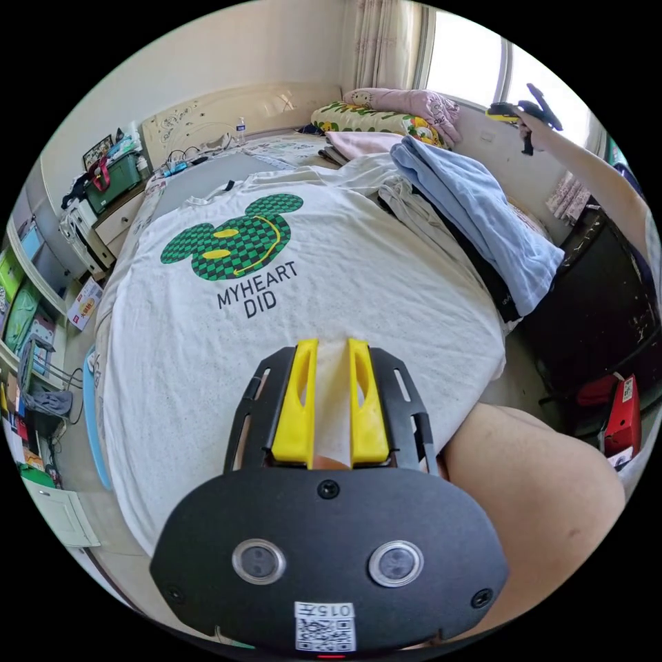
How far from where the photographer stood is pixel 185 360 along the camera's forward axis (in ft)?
0.590

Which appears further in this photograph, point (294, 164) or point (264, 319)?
point (294, 164)

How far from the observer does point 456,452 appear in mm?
140

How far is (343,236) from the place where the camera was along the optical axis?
0.283m

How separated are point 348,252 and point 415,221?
18.7cm

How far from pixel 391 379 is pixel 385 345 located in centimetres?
11.0

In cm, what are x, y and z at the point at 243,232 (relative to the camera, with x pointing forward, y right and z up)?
(29.0, -16.0, 18.2)

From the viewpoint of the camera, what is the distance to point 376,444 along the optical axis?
0.063 meters

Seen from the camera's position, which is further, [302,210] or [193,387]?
[302,210]

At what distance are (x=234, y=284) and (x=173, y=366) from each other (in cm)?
12.9

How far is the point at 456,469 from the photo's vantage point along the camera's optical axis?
12.8 cm

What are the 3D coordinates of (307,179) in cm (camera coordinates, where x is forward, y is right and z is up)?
(40.2, -7.1, 40.7)

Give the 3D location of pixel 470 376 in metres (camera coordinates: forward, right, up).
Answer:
(0.184, 0.153, -0.045)

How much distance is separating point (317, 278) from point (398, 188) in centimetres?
31.9

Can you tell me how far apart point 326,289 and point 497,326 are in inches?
9.81

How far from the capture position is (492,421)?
140mm

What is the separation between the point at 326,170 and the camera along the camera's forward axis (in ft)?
1.375

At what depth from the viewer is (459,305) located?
0.753ft

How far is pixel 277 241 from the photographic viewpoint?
0.904 ft

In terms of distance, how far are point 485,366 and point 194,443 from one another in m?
0.327

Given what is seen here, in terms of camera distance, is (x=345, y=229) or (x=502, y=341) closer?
(x=502, y=341)

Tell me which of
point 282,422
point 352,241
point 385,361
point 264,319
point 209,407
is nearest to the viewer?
point 282,422

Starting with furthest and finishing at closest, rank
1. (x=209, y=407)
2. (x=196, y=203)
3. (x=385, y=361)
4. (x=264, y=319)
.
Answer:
(x=196, y=203), (x=264, y=319), (x=209, y=407), (x=385, y=361)
